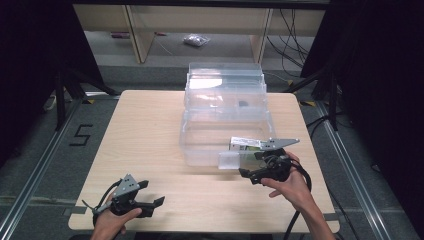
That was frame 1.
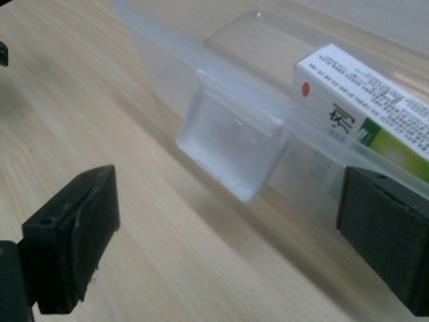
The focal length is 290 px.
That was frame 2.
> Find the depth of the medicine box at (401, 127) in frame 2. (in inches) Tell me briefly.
Looks like 5.4 inches.
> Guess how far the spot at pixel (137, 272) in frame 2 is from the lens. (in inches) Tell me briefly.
8.2 inches or so.
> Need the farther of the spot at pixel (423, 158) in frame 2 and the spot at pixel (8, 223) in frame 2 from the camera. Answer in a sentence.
The spot at pixel (8, 223) in frame 2 sits farther back.
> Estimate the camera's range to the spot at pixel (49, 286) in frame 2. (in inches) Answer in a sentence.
It's 2.5 inches away.
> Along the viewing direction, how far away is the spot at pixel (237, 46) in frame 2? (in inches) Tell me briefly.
Estimated at 12.8 inches.
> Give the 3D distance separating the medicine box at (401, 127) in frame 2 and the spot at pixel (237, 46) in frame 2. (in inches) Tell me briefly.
roughly 8.9 inches
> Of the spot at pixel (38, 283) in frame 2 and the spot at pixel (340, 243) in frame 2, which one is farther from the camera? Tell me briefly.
Looks like the spot at pixel (340, 243) in frame 2.
